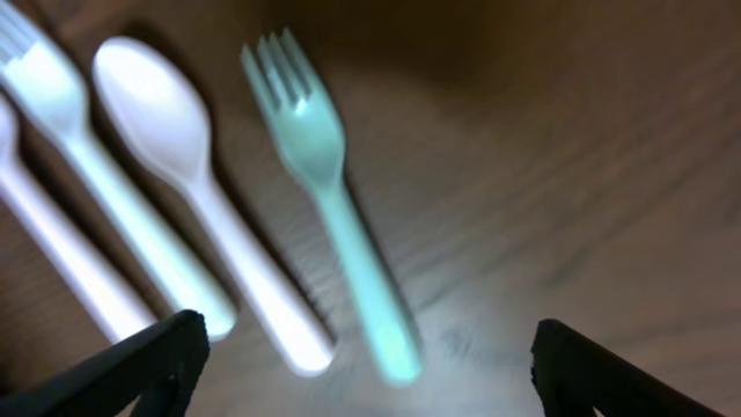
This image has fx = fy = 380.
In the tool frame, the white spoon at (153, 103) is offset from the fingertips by 0.08 m to the left, 0.05 m up and 0.08 m forward.
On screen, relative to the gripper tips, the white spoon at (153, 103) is higher.
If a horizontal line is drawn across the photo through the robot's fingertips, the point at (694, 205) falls above it.
